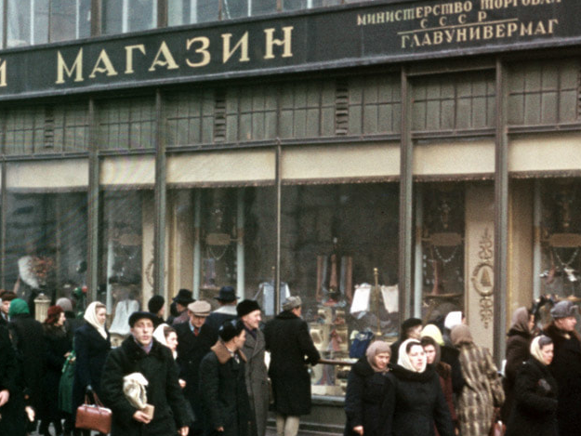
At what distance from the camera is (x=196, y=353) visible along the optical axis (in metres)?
16.5

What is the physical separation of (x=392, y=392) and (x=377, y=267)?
7.81m

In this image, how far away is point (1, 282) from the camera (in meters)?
24.1

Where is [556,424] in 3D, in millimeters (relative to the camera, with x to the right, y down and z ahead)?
(2408, 1878, 13466)

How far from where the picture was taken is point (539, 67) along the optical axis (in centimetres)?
1773

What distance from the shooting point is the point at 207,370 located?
1345 centimetres

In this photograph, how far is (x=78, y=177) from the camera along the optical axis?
23.0 m

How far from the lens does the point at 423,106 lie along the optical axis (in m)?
18.8

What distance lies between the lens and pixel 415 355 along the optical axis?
1146cm

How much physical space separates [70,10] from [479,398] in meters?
10.9

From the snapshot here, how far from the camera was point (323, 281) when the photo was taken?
64.8ft

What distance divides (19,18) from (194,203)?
16.7 feet

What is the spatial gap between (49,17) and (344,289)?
7.39 meters

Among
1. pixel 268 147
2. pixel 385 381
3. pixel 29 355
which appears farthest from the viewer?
pixel 268 147

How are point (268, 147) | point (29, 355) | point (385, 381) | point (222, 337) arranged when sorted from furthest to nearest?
point (268, 147) → point (29, 355) → point (222, 337) → point (385, 381)

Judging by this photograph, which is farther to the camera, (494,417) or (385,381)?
(494,417)

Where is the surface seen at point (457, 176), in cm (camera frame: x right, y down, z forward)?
(206, -51, 1838)

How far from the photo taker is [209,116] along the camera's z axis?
21.2 meters

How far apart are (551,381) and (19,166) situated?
12.6 m

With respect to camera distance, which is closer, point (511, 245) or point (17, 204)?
point (511, 245)

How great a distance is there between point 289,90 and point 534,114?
12.7 ft

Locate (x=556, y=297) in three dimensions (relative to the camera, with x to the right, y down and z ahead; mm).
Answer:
(3096, 940, 17397)

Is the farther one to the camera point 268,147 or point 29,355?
point 268,147
